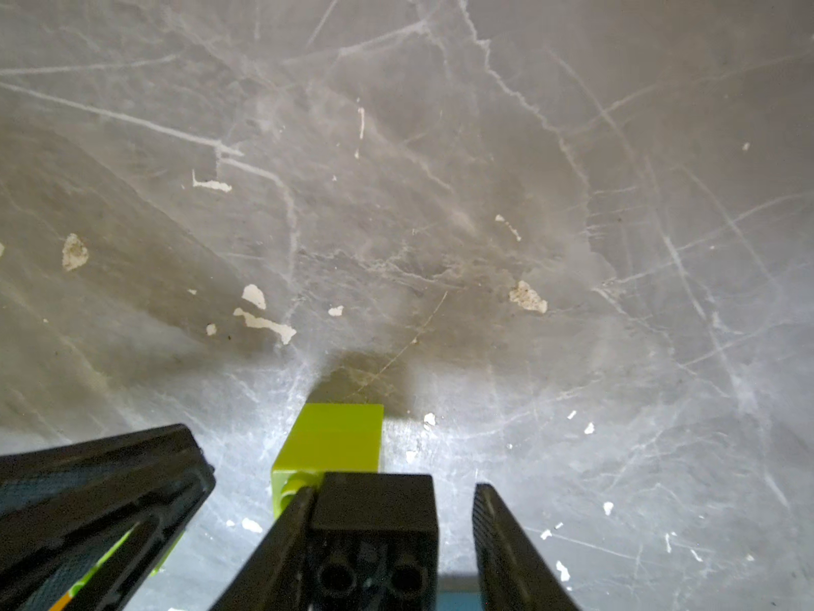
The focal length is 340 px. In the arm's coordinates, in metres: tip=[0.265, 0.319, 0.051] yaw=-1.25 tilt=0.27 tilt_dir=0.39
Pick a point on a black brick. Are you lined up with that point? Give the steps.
Black brick: at (375, 507)
Going straight down, the gripper lands at: (392, 503)
Error right in the image ≈ -0.004 m
Error up in the image ≈ 0.011 m
Image right, in the arm's axes = (cos(yaw), sin(yaw)) = (cos(-1.25), sin(-1.25)) = (0.315, -0.949)
Image up, in the arm's axes = (-sin(yaw), cos(yaw)) = (0.949, 0.315)
Move = error right * image right + error up * image up = -0.004 * (0.315, -0.949) + 0.011 * (0.949, 0.315) = (0.009, 0.007) m
Goal = tip + move = (0.265, 0.319) + (0.009, 0.007) = (0.274, 0.326) m
Distance to move = sqrt(0.009^2 + 0.007^2) = 0.011 m
Lined up (within 0.02 m)? 0.011 < 0.02, so yes
